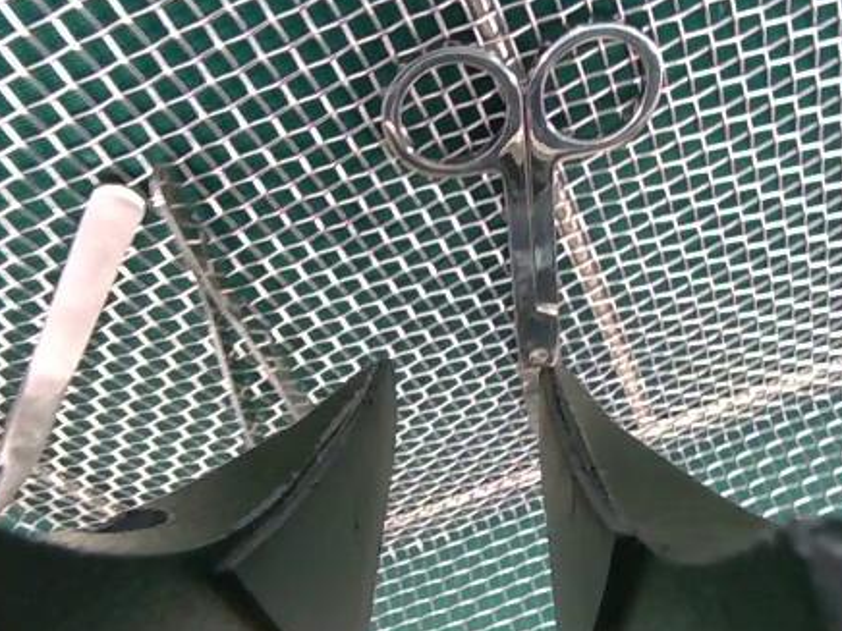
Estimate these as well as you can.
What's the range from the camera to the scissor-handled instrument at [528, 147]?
Estimated at 15.3 centimetres.
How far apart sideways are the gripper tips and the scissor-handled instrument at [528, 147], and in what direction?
Around 1.1 centimetres to the right.
